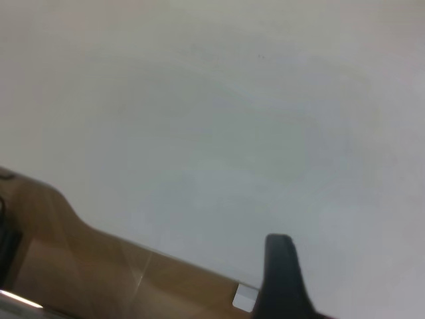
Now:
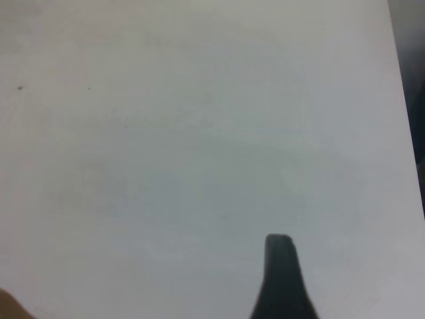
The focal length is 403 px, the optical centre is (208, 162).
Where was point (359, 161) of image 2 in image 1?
out of view
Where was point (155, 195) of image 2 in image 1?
[216, 126]
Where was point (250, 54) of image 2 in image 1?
out of view
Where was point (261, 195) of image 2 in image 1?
[329, 146]
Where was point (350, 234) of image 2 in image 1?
[417, 205]
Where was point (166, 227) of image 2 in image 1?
[222, 162]
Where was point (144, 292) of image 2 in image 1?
[191, 221]
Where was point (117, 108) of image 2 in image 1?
[191, 25]
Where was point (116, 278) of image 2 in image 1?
[166, 202]
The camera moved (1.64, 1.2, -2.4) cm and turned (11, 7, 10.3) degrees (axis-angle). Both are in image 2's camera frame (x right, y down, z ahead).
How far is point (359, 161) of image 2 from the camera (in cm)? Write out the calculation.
Same point in image 1: out of view, so can't triangulate
Estimated depth ~ 51.5 cm
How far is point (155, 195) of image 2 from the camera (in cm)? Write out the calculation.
Same point in image 1: (216, 126)
Lens distortion: small
With the camera's turn undone = (216, 126) rotated by (-11, -7, -10.3) degrees = (167, 207)
Parallax in x = 167 - 155 = 12 px
Pixels from centre = 167 - 208 = -41 px
Depth = (focal length * move right - pixels from centre * move ahead) / parallax = (403 * 1.64 - (-41) * (-2.4)) / 12 = (660.92 - 98.4) / 12 = 562.52 / 12 = 46.9 cm
